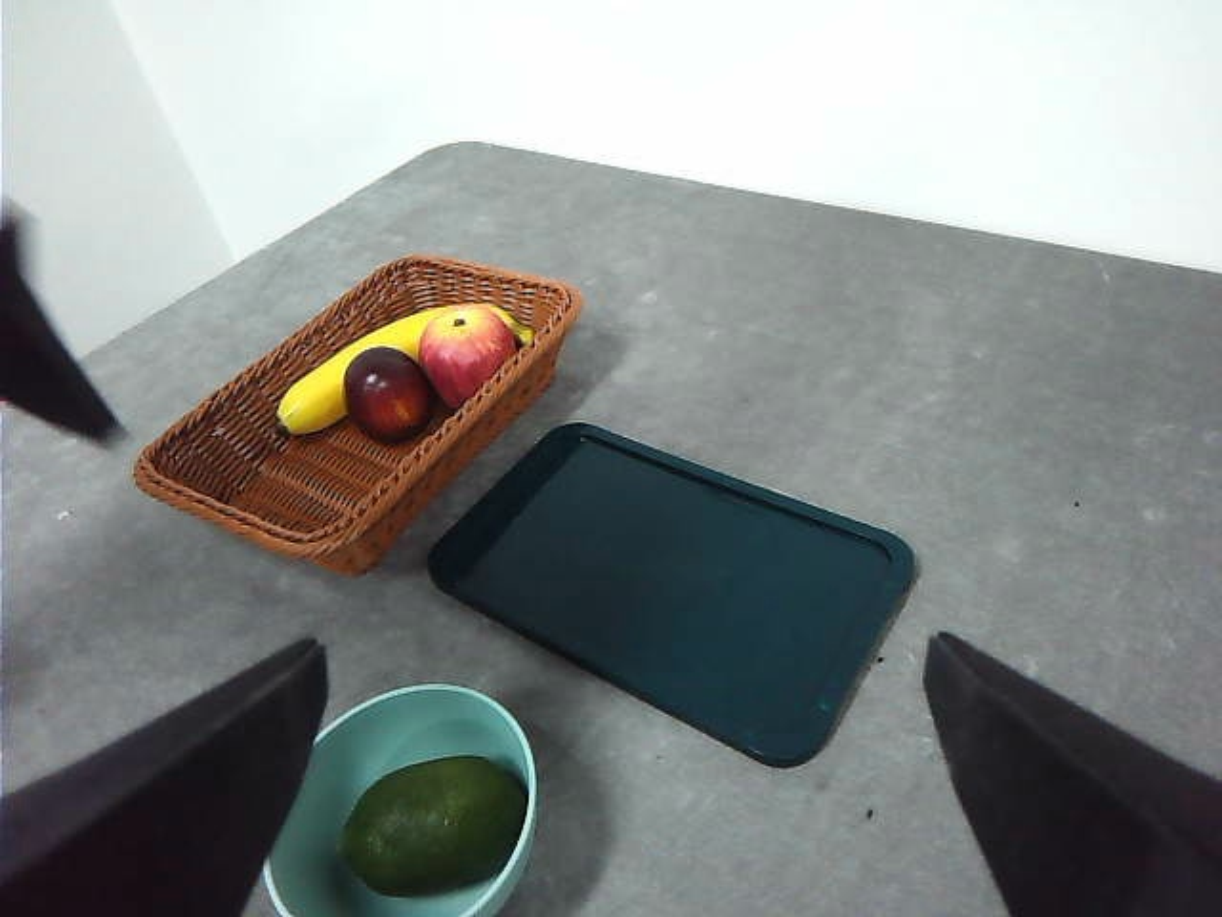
What's the depth to the flat black rectangular tray? Use a full sentence.

The flat black rectangular tray lies at roughly 50.9 centimetres from the camera.

What's the depth to the red-orange apple? Use a full sentence.

The red-orange apple lies at roughly 59.5 centimetres from the camera.

What's the depth to the grey tabletop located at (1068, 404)? Use a full sentence.

The grey tabletop lies at roughly 58.3 centimetres from the camera.

What's the depth to the dark maroon round fruit? Use a full sentence.

The dark maroon round fruit lies at roughly 59.0 centimetres from the camera.

What's the depth to the brown wicker basket? Use a full sentence.

The brown wicker basket lies at roughly 60.5 centimetres from the camera.

